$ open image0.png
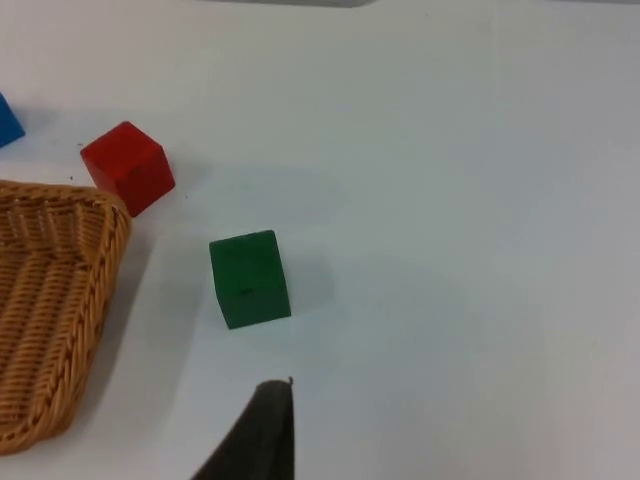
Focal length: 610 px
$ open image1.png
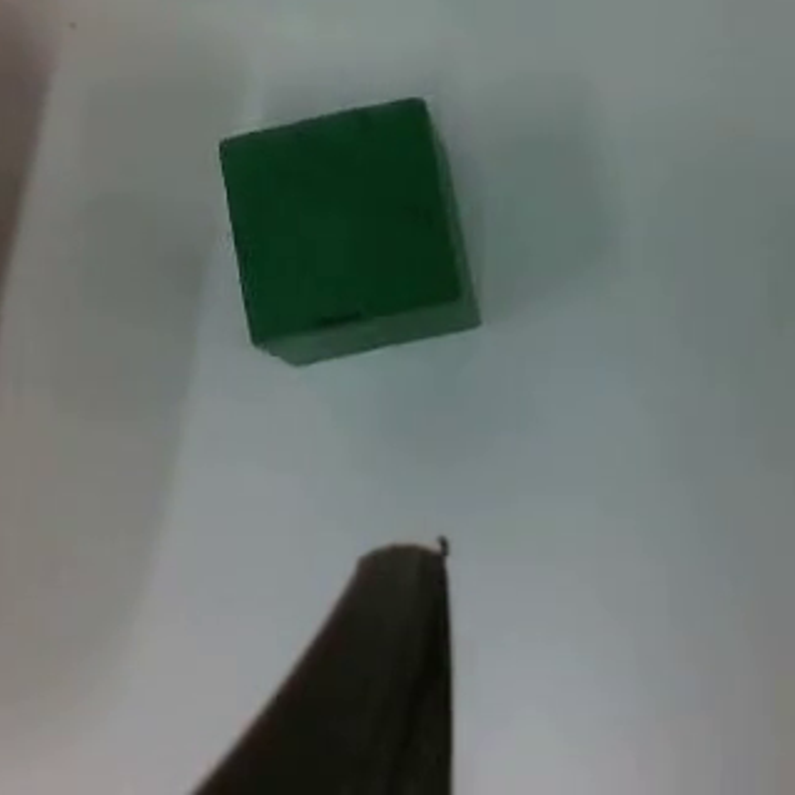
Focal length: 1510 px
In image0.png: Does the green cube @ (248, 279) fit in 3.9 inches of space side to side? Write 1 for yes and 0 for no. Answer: 1
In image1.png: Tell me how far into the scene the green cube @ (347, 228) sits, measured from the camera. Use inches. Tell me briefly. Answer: 13.5 inches, roughly.
